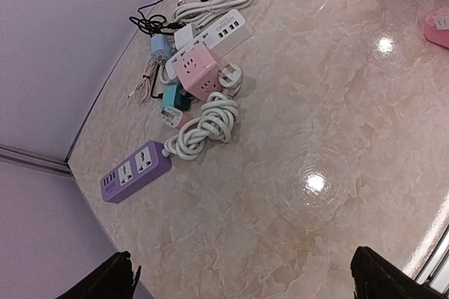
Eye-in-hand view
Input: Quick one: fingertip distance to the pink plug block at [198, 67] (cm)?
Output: 30.7 cm
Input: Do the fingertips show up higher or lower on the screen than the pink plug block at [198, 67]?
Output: lower
